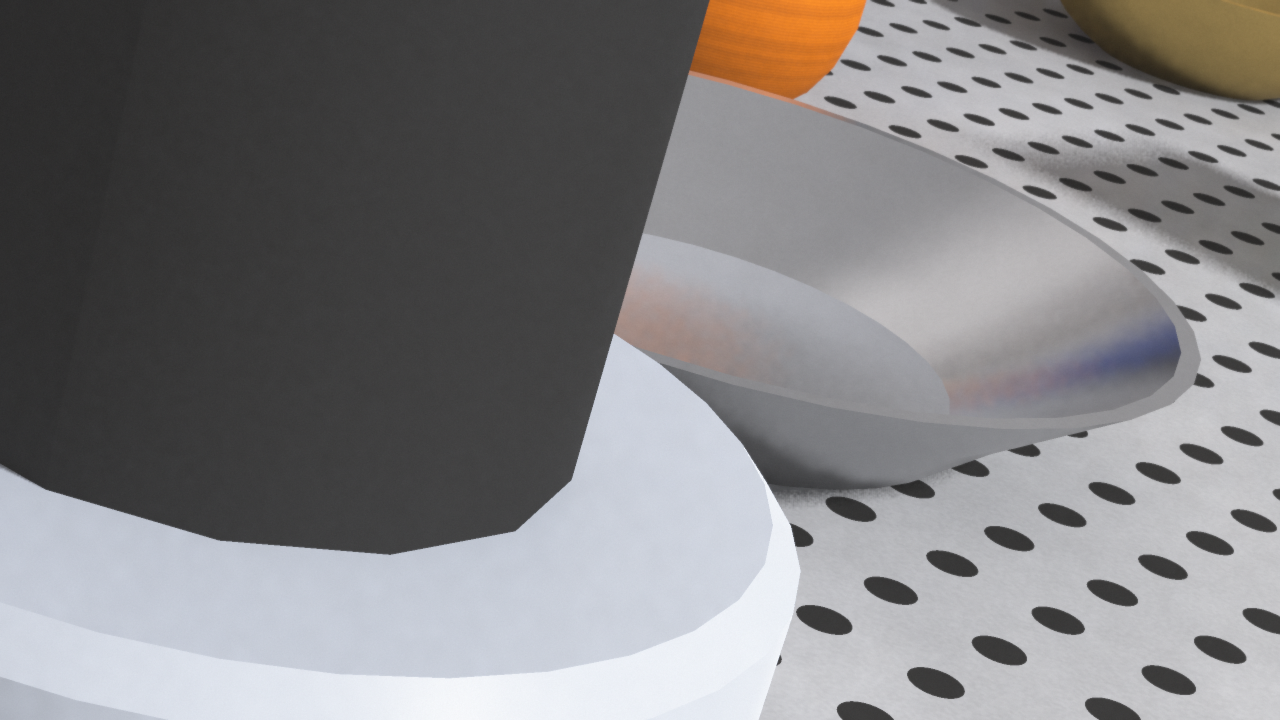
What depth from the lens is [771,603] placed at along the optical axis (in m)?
0.25

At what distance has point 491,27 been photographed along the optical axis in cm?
21.8

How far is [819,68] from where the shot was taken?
0.52 metres

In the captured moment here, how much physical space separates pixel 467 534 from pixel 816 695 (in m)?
0.08

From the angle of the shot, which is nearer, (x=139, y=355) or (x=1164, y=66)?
(x=139, y=355)

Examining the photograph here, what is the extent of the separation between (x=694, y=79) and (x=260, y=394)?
9.56 inches

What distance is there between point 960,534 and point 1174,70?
326 millimetres

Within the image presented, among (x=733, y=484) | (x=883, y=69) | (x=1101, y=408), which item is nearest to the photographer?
(x=733, y=484)

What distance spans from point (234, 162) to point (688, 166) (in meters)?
0.24

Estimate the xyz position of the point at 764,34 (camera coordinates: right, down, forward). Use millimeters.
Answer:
(23, -61, 501)

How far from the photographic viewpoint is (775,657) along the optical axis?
256mm

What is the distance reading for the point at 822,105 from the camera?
56.3 cm

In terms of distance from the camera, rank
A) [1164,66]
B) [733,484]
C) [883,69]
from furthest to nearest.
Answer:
[1164,66], [883,69], [733,484]

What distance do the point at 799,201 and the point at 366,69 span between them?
0.24 metres

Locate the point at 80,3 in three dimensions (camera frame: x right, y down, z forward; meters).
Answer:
(-0.046, -0.029, 0.218)

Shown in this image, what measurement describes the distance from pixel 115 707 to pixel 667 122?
75 millimetres

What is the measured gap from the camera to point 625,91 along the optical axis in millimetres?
231

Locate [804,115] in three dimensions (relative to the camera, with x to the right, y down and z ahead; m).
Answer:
(0.028, -0.042, 0.459)

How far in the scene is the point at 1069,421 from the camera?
0.35 metres

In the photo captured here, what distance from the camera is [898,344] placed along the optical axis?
1.385ft

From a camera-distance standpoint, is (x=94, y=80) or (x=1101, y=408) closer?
(x=94, y=80)

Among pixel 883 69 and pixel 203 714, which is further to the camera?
pixel 883 69

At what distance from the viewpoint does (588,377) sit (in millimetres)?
253
